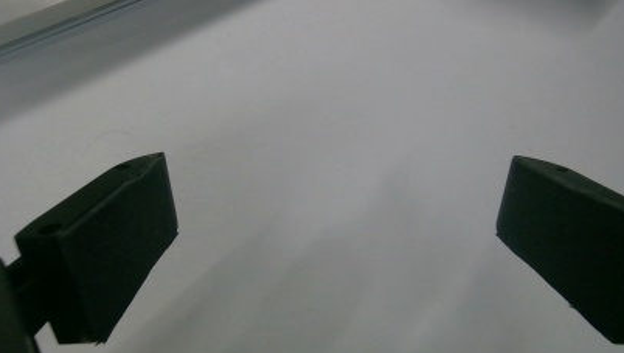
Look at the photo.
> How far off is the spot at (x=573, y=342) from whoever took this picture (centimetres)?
12.1
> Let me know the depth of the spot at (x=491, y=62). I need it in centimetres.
19.6
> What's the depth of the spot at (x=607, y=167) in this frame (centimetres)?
16.3
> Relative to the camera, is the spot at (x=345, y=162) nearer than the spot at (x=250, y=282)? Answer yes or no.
No
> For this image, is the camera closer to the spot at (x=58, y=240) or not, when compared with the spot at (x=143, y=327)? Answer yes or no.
Yes
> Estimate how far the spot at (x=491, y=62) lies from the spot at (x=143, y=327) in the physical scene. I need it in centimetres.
21.7
